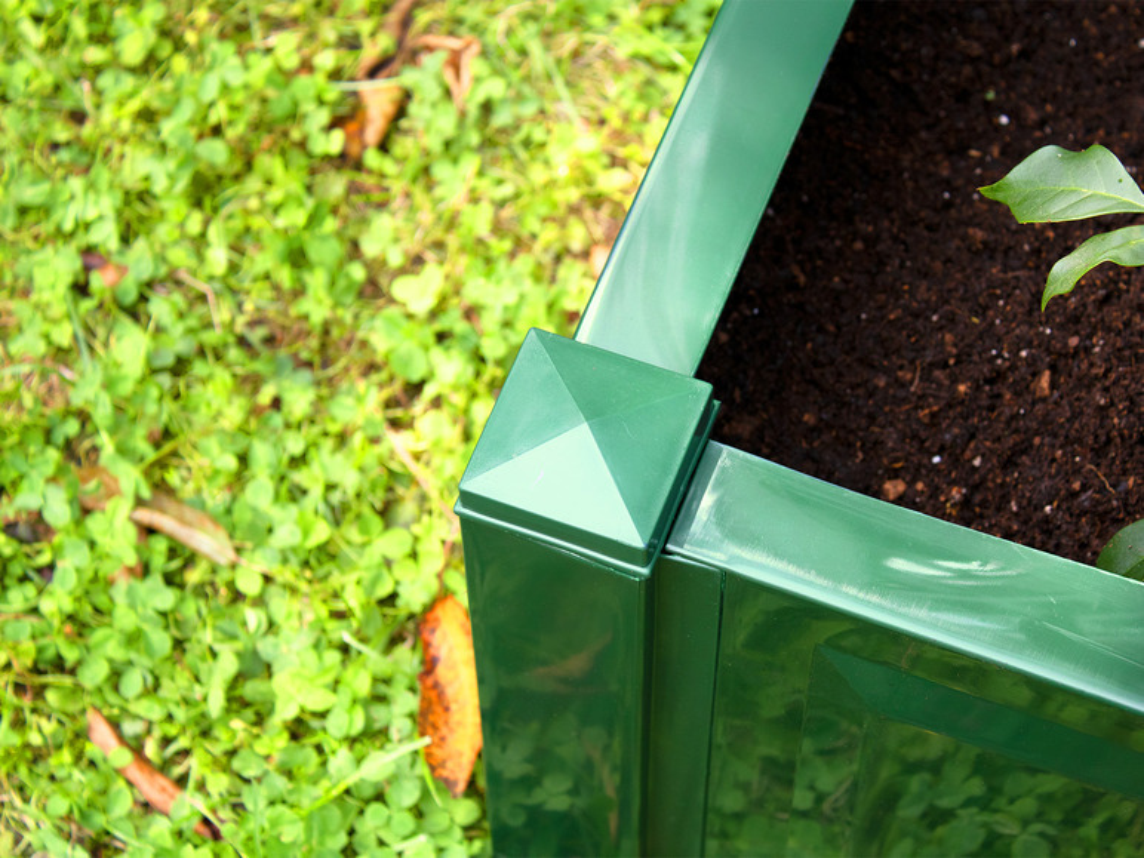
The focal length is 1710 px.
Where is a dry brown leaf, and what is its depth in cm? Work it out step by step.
Pixel: (449, 694)
Edge pixels: (445, 596), (454, 796)
Span in the image = sqrt((454 - 445)**2 + (796 - 596)**2) = 200 px
Physical span ~ 8.9 cm
Distance from the camera = focal length * physical span / span in the image = 1710 * 8.9 / 200 = 76.1 cm
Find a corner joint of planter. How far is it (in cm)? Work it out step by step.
Pixel: (587, 451)
Edge pixels: (466, 469), (709, 433)
Span in the image = sqrt((709 - 466)**2 + (469 - 433)**2) = 246 px
Physical span ~ 7.2 cm
Distance from the camera = focal length * physical span / span in the image = 1710 * 7.2 / 246 = 50.0 cm
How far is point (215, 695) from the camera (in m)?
0.761
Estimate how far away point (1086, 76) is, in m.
0.716
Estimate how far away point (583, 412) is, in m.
0.507
